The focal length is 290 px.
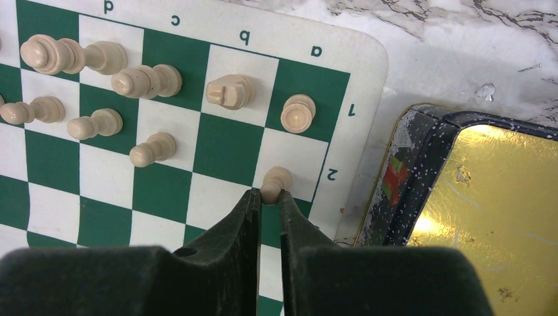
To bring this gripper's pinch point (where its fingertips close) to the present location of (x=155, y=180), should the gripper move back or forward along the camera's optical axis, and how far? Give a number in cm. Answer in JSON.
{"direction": "forward", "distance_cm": 2.8}

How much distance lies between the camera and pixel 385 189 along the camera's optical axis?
0.141 m

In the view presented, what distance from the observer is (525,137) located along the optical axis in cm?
14.1

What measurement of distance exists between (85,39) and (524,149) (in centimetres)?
23.9

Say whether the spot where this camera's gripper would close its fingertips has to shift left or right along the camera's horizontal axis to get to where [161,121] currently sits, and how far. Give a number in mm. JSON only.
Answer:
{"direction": "left", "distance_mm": 64}

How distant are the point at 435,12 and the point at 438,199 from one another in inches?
3.71

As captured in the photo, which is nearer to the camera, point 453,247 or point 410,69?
point 410,69

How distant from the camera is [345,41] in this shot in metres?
0.141

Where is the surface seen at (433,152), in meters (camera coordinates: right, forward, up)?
(0.056, 0.105, 0.003)

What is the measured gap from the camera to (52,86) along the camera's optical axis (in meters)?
0.167

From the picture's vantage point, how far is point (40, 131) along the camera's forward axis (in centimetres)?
17.6

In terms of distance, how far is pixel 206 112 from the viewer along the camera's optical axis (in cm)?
16.0

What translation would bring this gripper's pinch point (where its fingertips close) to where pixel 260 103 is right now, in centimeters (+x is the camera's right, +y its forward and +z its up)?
(-0.5, 0.6, 4.9)

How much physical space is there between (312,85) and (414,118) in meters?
0.052

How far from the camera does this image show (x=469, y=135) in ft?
0.469

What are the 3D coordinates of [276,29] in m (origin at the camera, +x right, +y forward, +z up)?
(-0.002, 0.143, 0.066)

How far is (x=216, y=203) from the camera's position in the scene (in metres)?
0.176

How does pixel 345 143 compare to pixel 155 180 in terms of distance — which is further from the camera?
pixel 155 180

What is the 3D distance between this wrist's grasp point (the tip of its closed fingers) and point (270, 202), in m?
0.006

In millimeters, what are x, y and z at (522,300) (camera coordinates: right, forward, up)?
(143, 168, -83)

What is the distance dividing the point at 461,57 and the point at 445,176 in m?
0.060

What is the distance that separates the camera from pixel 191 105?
0.160 m

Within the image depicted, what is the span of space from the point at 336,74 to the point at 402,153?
0.051 meters

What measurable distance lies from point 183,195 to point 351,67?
12.2 centimetres

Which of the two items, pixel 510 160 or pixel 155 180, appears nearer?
pixel 510 160
